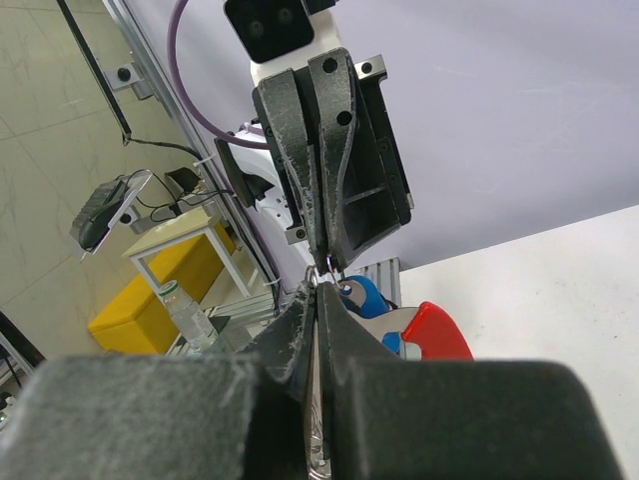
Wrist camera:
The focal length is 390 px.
Of the point at (195, 372) and the point at (336, 266), which is a longer way from the camera?

The point at (336, 266)

Estimate depth: the point at (221, 31). [centimetres]

70.8 centimeters

Let me check the distance from the point at (221, 31) to the point at (195, 372). [centimetres]

80.2 centimeters

For this image, determine the depth of the point at (194, 261). [centimetres]

297.9 centimeters

How far apart, point to point, are the point at (194, 261) and the point at (524, 94), in centimetres?

268.5 centimeters

